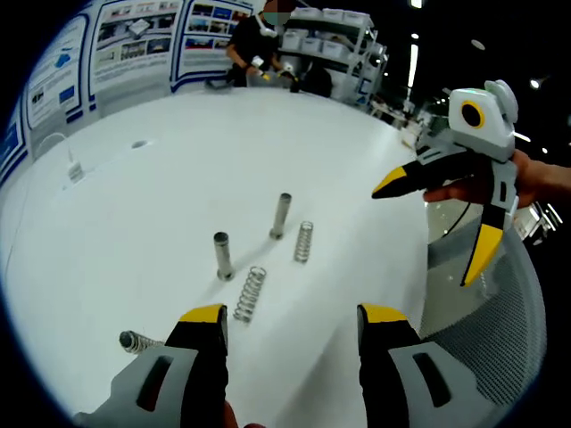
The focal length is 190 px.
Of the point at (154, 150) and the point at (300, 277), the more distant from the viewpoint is the point at (154, 150).
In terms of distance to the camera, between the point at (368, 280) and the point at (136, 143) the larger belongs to the point at (136, 143).
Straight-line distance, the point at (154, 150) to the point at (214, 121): 8.3 in.
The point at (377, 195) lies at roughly 7.5 in from the camera.
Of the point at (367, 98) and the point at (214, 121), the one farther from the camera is the point at (367, 98).
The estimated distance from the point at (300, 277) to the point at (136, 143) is 17.8 in.
